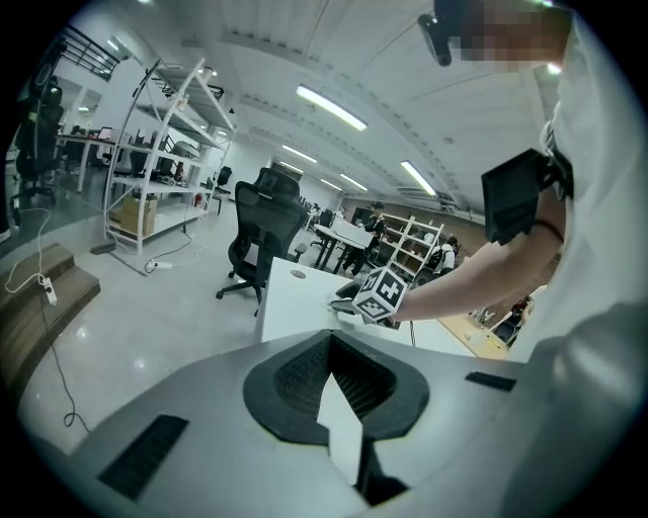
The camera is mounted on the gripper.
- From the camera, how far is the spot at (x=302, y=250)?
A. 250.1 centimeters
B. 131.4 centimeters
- B
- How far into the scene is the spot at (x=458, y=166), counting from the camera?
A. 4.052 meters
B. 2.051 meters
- B
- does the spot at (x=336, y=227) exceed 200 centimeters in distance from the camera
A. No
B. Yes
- B
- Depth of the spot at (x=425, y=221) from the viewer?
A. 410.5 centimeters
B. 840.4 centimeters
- A
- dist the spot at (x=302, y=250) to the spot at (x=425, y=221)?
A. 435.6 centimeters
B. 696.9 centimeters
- A
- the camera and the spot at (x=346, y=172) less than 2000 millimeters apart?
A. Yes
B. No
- B
